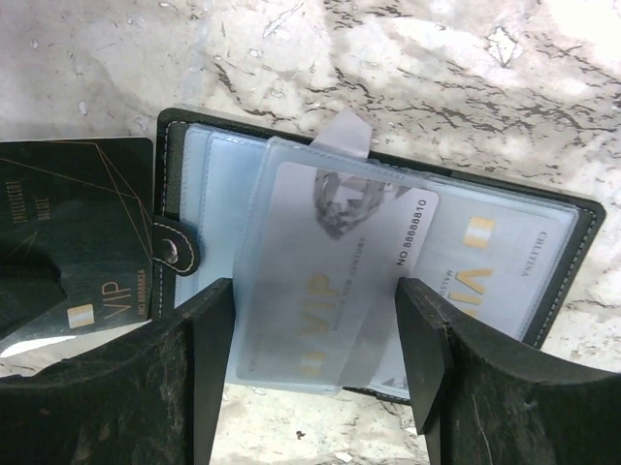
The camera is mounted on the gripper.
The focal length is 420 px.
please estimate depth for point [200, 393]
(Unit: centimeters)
It's 10.8 centimeters away.
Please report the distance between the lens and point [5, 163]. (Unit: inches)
The camera is 4.8 inches from point [5, 163].
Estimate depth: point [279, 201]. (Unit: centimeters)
Somewhere near 13.3 centimeters.
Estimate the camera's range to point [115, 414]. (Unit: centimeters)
Close to 6.8 centimeters.
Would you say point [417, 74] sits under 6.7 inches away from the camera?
yes
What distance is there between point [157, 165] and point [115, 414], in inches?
~3.9 inches
